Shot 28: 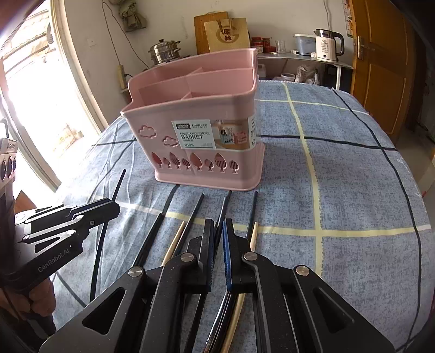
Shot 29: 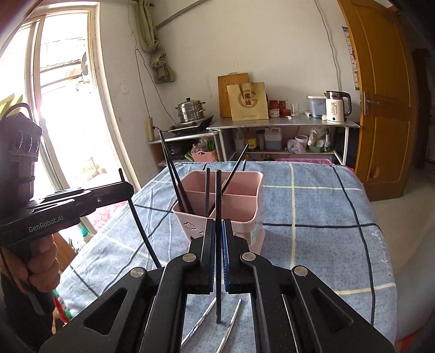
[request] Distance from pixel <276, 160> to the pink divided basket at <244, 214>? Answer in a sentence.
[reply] Measured in 3D, the distance from the pink divided basket at <244, 214> to pixel <276, 160> is 133.2 cm.
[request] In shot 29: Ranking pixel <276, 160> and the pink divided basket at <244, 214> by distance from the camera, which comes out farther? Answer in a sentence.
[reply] When pixel <276, 160> and the pink divided basket at <244, 214> are compared by camera distance, the farther is pixel <276, 160>.
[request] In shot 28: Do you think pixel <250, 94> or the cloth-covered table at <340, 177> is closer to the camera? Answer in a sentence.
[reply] Of pixel <250, 94> and the cloth-covered table at <340, 177>, the camera is closer to pixel <250, 94>.
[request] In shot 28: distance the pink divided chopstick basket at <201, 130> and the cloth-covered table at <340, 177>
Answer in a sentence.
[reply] The distance separating the pink divided chopstick basket at <201, 130> and the cloth-covered table at <340, 177> is roughly 17.3 cm.
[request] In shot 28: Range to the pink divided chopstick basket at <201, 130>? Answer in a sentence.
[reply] The distance between the lens and the pink divided chopstick basket at <201, 130> is 14.5 cm.
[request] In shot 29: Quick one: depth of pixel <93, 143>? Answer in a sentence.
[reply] The distance from the camera to pixel <93, 143> comes out to 288.8 cm.
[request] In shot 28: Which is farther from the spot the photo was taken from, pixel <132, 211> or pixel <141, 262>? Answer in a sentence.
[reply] Of pixel <132, 211> and pixel <141, 262>, the one with the larger depth is pixel <132, 211>.
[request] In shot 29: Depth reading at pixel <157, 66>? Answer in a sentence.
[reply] In camera coordinates, pixel <157, 66> has a depth of 138.5 cm.
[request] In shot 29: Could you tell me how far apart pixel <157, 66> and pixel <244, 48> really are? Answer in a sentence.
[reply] Taking depth into account, pixel <157, 66> and pixel <244, 48> are 92.3 cm apart.
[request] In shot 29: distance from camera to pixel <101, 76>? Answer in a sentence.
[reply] The camera sees pixel <101, 76> at a depth of 96.2 cm.
